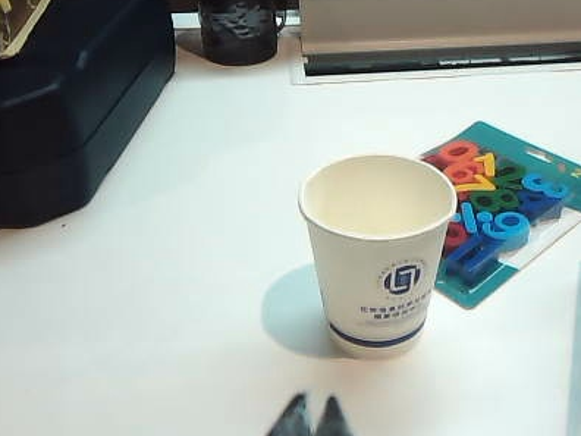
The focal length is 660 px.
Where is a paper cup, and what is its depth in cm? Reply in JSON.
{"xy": [377, 251], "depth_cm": 29.2}
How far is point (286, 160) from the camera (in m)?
0.502
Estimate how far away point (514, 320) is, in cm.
36.3
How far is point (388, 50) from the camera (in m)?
0.690
